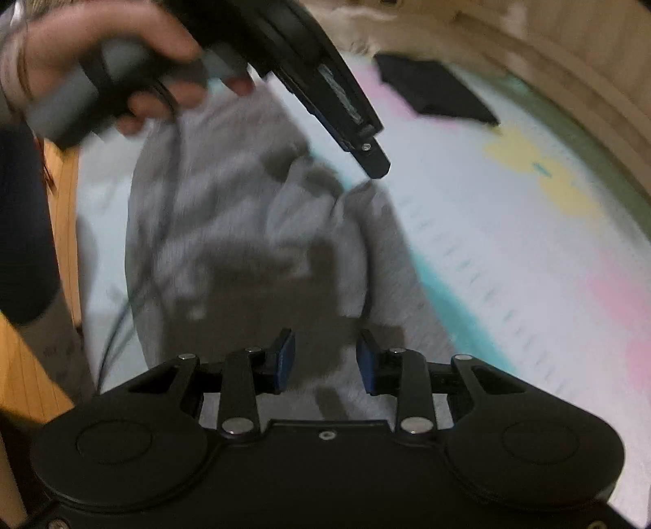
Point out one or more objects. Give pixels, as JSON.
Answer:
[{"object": "pastel play mat", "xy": [529, 261]}]

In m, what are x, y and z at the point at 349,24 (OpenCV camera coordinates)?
(0.048, -0.723, 0.657)

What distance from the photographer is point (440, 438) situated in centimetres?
5.4

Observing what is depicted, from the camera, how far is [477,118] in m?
0.52

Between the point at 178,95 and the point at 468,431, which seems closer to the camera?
the point at 468,431

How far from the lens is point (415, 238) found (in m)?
0.29

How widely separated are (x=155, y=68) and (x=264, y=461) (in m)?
0.17

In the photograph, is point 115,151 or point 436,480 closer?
point 436,480

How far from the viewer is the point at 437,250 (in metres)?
0.28

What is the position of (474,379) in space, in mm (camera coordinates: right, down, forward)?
(40, 30, 75)

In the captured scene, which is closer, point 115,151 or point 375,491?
point 375,491

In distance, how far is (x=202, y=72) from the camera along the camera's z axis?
11.9 centimetres

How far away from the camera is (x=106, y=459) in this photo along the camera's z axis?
0.04 metres

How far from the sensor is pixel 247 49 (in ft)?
0.38

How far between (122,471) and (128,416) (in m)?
0.02

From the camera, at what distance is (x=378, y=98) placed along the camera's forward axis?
465 millimetres

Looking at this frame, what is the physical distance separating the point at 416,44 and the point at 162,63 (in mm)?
1010

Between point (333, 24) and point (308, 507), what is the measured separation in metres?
0.93
